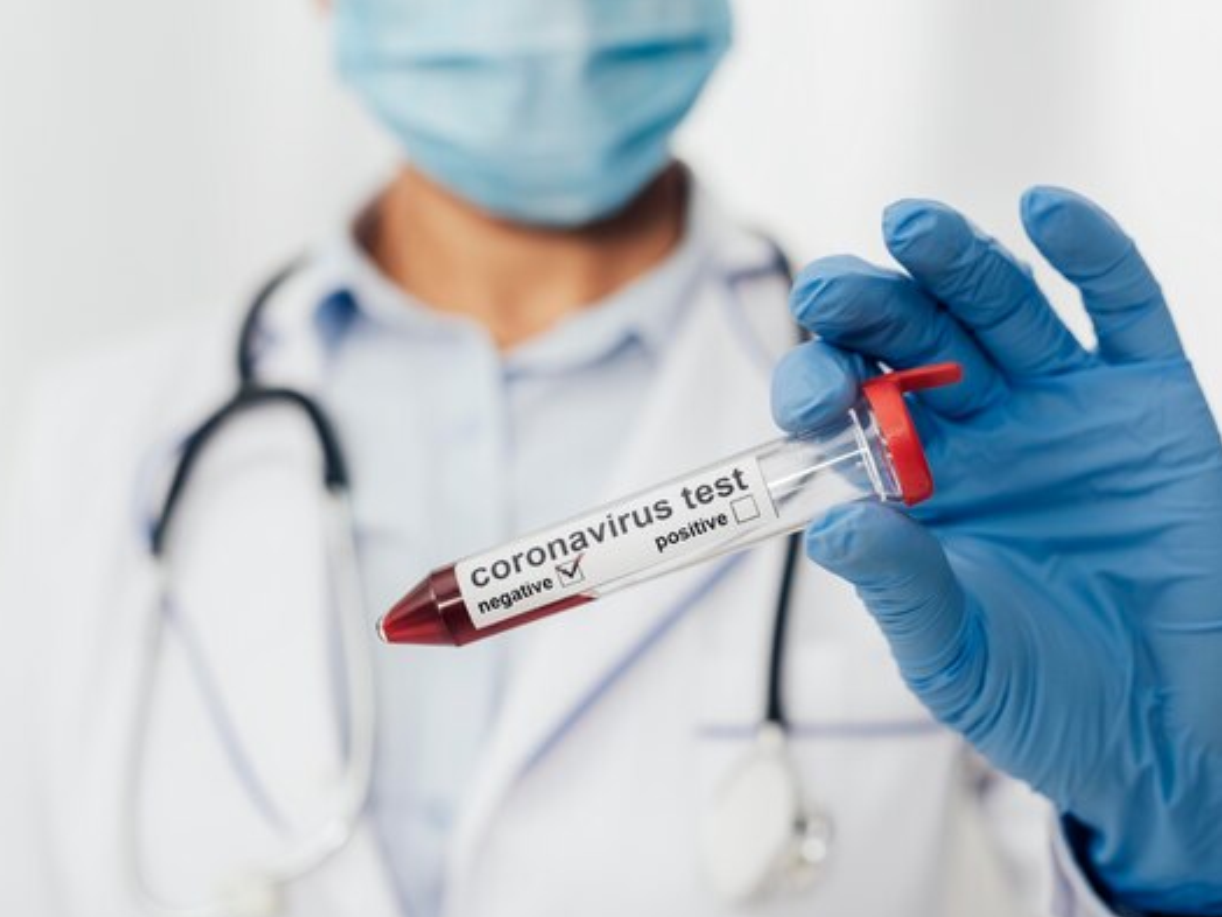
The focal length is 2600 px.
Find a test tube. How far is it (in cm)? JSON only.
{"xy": [677, 521], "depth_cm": 56.1}
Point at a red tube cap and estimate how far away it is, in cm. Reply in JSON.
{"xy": [903, 423], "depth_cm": 55.3}
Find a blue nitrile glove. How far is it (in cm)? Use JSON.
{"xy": [1069, 554], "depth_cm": 60.8}
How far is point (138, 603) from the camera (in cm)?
77.3
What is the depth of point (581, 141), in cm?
73.9
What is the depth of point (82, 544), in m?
0.790
